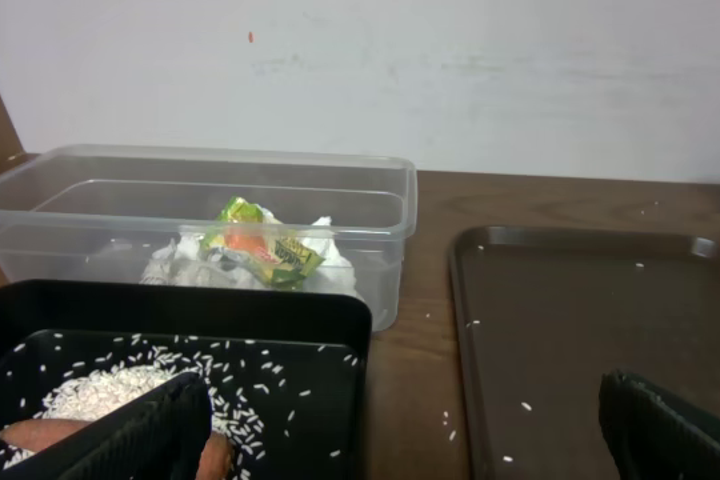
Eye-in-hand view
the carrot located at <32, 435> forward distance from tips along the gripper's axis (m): 0.09
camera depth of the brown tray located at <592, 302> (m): 0.38
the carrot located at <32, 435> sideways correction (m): left: 0.19
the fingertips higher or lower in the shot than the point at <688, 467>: higher
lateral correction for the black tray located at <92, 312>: left
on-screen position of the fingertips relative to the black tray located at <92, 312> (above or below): below
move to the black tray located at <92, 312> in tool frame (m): left: 0.23, down: 0.11 and forward: 0.19
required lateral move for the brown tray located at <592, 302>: right
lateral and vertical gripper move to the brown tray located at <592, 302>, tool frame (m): right: 0.17 and down: 0.14
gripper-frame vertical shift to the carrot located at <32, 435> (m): down: 0.12
